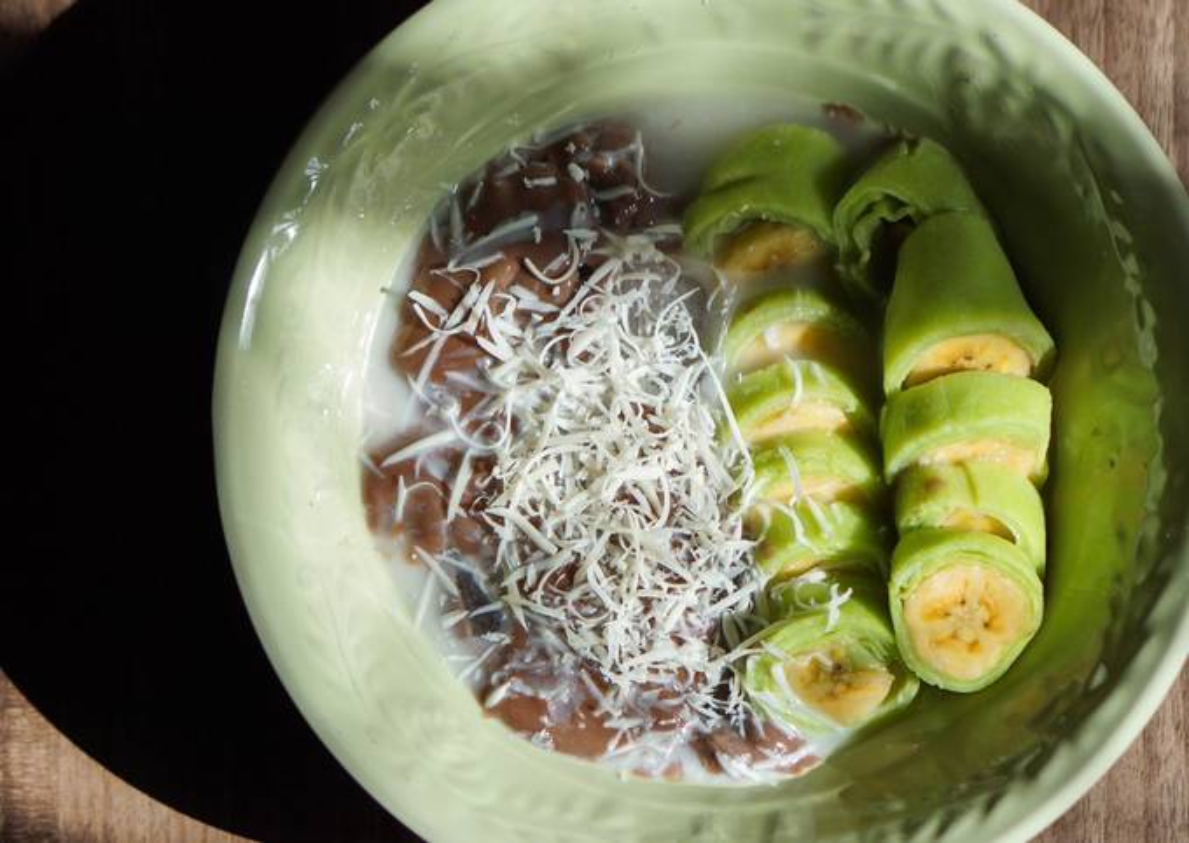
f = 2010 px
- what is distance of the spot at <165, 278> to the camera
A. 1265 mm
B. 506 mm
C. 800 mm
D. 320 mm
- B
- what is distance of the grated cheese pile @ <609, 478> to the camera
A. 984 mm
B. 4050 mm
C. 485 mm
D. 1997 mm
- C
- what is distance of the spot at <822, 660> to the camera
A. 103 mm
B. 291 mm
C. 173 mm
D. 489 mm
- D
- what is distance of the spot at <794, 278> to the camera
A. 506 mm
B. 153 mm
C. 279 mm
D. 920 mm
- A
